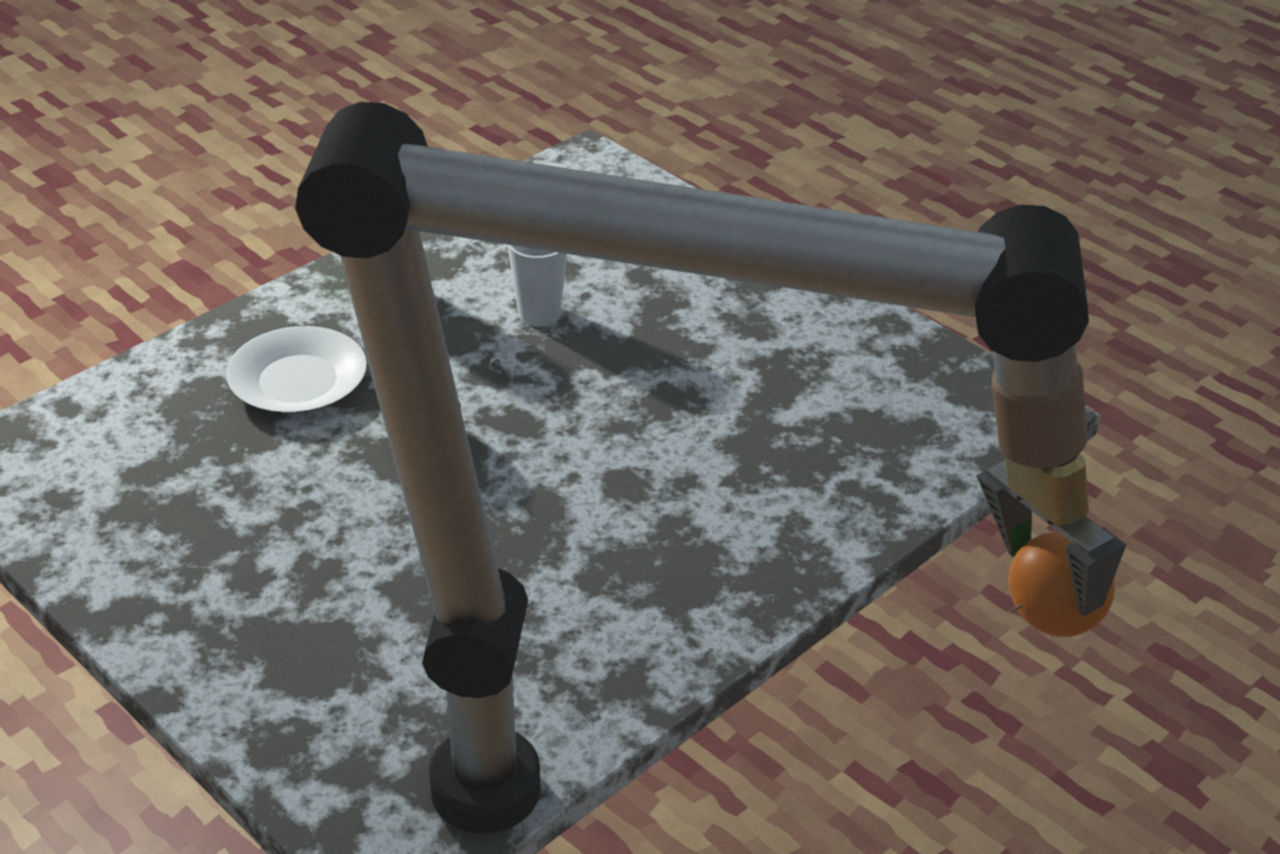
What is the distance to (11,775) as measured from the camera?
2699 mm

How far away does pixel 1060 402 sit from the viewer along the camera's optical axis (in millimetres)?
1198

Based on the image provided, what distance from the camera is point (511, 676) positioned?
4.572 feet

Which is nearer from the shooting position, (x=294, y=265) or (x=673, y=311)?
(x=673, y=311)

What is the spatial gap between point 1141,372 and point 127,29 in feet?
8.14

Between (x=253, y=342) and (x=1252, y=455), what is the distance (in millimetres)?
1979

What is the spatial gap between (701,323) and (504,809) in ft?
2.33

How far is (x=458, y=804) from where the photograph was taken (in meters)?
1.49

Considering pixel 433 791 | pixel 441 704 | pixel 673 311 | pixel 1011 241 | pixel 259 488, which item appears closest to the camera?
pixel 1011 241

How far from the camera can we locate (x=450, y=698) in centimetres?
144.7

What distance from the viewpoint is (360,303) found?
3.956 ft

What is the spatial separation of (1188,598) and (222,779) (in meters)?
1.91

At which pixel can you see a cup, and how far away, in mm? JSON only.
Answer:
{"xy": [538, 284], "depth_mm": 1990}

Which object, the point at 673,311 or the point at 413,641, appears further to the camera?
the point at 673,311

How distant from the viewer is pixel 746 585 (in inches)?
68.18

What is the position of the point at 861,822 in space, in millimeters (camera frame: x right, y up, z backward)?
(314, -560, -2655)

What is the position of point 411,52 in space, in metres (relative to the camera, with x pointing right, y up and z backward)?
(-0.530, 0.868, -4.348)

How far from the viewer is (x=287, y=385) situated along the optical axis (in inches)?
76.48
